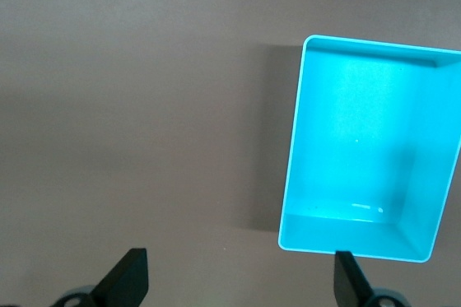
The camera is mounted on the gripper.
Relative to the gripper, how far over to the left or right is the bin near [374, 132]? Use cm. 20 cm right
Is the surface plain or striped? Plain
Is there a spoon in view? No, there isn't.
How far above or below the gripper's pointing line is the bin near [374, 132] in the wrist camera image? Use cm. 3 cm up
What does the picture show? An empty bright blue bin sits on a plain greyish surface, with two black gripper fingers at the bottom edge.
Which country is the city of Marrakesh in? Morocco
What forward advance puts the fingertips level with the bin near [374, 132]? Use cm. Approximately 39 cm
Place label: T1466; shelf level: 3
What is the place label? The place label is T1466.
